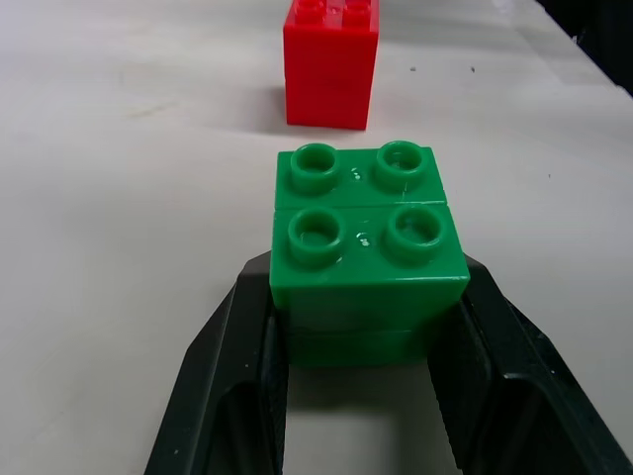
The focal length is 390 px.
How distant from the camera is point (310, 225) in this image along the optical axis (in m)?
0.071

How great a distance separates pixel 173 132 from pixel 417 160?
0.092 m

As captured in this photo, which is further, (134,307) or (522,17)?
(522,17)

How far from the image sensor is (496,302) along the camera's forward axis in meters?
0.070

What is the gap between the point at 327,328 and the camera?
75 mm

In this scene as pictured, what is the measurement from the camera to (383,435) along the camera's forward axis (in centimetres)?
7.4

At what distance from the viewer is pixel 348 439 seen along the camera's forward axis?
0.073 metres

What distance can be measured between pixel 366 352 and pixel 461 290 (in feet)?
0.086

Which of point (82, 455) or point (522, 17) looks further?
point (522, 17)

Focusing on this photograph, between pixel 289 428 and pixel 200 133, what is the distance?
0.337ft

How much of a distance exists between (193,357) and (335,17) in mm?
108

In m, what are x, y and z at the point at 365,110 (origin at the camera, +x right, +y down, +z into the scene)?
(0.017, -0.044, 0.135)

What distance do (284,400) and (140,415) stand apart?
0.028 metres

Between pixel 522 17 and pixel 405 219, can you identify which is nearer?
pixel 405 219

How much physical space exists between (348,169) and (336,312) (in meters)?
0.030

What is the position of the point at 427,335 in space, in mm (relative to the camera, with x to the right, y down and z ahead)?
(22, 20, 79)

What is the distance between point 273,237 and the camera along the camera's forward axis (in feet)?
0.236

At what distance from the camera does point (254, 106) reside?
0.147 meters

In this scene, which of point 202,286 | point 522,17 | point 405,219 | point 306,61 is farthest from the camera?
point 522,17

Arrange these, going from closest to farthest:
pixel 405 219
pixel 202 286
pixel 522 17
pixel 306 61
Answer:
pixel 405 219, pixel 202 286, pixel 306 61, pixel 522 17

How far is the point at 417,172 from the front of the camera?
77 millimetres

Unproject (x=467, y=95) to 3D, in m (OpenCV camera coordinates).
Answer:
(0.060, -0.057, 0.155)

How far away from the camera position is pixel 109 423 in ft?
0.248
